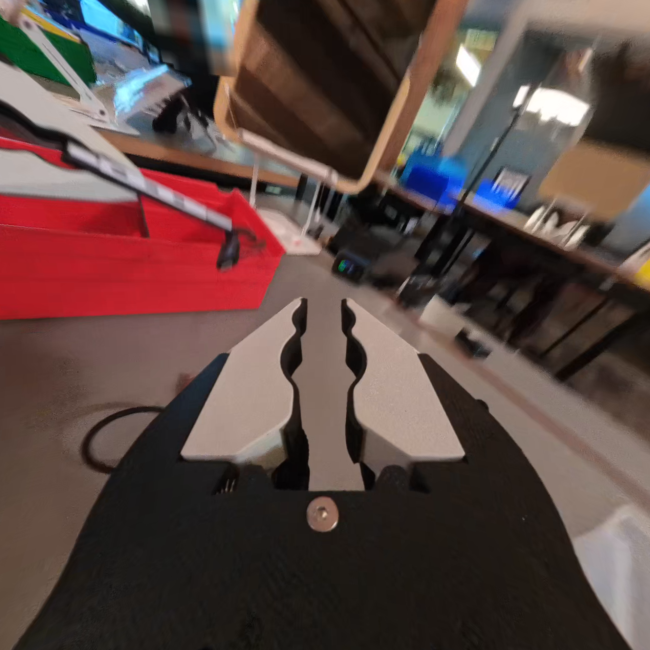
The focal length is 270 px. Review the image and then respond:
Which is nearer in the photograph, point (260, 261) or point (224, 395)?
point (224, 395)

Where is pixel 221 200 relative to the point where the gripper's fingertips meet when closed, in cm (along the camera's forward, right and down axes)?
(30.2, -17.2, -19.4)

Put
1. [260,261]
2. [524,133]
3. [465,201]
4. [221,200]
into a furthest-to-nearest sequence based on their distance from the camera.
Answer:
[524,133]
[465,201]
[221,200]
[260,261]

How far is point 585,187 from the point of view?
122.2 cm

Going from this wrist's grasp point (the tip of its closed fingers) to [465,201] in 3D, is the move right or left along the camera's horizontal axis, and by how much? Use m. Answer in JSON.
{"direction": "right", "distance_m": 0.795}

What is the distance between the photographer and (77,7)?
2.549 metres

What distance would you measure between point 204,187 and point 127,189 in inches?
11.59

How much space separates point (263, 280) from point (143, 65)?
181.9 cm

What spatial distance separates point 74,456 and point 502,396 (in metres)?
0.531

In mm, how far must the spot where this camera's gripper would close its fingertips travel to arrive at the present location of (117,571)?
126

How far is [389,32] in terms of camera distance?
1.567 ft

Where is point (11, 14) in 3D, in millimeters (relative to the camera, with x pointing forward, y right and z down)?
(399, -459, -454)

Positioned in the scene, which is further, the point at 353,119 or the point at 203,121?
the point at 203,121

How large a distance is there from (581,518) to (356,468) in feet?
0.906

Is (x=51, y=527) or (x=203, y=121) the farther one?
(x=203, y=121)

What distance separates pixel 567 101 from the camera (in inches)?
47.88

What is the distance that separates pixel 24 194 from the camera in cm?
15.0

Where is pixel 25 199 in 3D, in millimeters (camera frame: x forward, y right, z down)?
(333, -365, -153)

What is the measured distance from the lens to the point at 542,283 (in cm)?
168.0

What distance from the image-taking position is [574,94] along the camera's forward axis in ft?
8.703

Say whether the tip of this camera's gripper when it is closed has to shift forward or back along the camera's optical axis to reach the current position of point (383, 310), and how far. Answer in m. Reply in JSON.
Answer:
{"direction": "forward", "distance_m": 0.382}

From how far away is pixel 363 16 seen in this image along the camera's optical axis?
1.563 feet

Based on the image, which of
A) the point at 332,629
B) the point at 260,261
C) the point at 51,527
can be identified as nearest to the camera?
the point at 332,629

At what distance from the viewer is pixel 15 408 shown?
0.678 feet

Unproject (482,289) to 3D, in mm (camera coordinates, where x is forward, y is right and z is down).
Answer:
(1996, 1153, -259)

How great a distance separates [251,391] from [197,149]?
33.82 inches

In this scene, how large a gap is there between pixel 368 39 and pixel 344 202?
2.546 m
